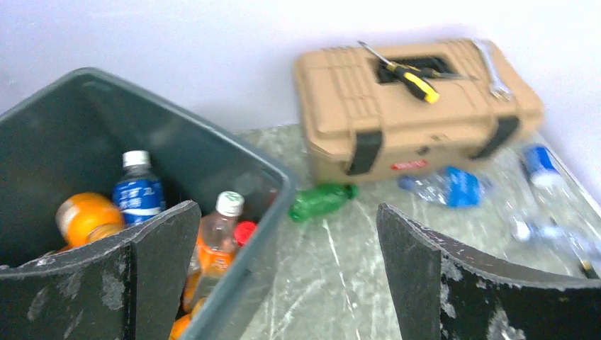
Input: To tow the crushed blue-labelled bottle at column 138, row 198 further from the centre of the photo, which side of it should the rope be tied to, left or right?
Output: Left
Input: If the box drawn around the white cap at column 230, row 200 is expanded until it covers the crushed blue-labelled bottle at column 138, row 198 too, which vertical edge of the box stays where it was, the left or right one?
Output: Right
